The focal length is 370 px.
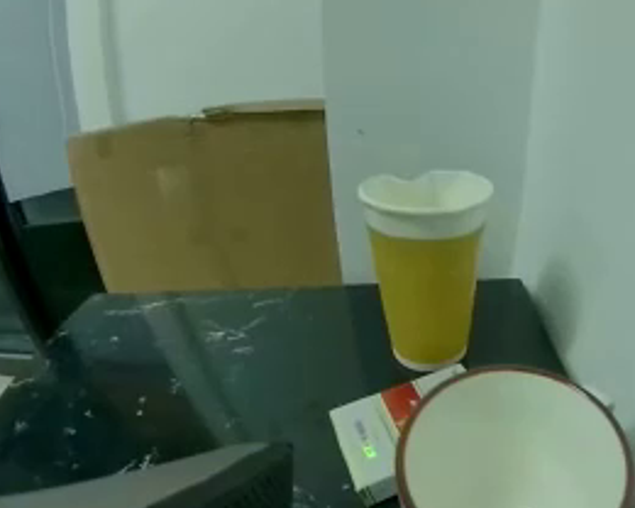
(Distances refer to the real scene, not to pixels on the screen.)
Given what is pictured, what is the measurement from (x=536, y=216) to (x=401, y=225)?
18.7cm

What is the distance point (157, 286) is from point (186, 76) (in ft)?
1.466

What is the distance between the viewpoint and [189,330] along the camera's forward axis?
369 millimetres

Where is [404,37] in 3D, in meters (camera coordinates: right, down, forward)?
(0.064, -0.197, 0.311)

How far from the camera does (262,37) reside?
0.654m

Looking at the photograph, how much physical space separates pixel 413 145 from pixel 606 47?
0.671 feet

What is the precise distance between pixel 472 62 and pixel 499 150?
9.1 centimetres

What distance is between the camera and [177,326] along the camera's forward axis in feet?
1.244

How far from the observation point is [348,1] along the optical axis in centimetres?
31.0

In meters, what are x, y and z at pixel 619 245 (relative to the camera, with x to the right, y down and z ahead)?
(0.173, -0.008, 0.167)

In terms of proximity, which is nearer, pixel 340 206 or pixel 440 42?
pixel 440 42

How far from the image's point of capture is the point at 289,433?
0.242 metres

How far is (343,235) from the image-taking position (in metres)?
0.416

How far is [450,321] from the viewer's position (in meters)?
0.230

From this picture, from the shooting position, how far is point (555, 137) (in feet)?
0.831

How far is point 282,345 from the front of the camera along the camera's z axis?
12.80 inches

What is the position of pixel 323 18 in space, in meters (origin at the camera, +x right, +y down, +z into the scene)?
(-0.009, -0.211, 0.323)

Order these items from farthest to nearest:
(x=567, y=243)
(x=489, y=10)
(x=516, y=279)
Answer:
1. (x=516, y=279)
2. (x=489, y=10)
3. (x=567, y=243)

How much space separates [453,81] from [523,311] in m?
0.228

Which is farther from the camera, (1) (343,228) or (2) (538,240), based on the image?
(1) (343,228)

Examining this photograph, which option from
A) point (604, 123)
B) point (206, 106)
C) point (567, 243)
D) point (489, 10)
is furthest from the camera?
point (206, 106)

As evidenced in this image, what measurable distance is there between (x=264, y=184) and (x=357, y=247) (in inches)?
14.56

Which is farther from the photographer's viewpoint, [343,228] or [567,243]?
[343,228]
